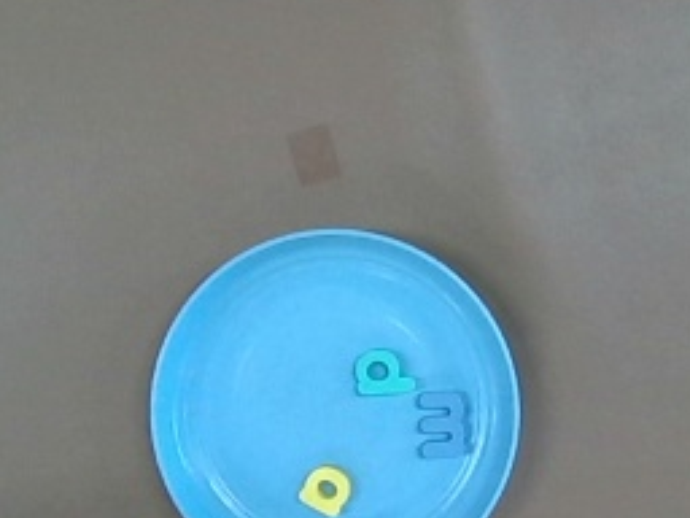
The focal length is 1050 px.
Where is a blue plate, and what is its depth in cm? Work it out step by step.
Pixel: (338, 392)
Opposite edges: (152, 412), (518, 412)
Size in pixels = 518 - 152 = 366 px
Real size ≈ 19.8 cm
Depth = focal length · real size / size in pixels = 1050 · 19.8 / 366 = 56.8 cm
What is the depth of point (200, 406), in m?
0.573
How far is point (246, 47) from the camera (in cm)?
57.5
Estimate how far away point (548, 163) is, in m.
0.574
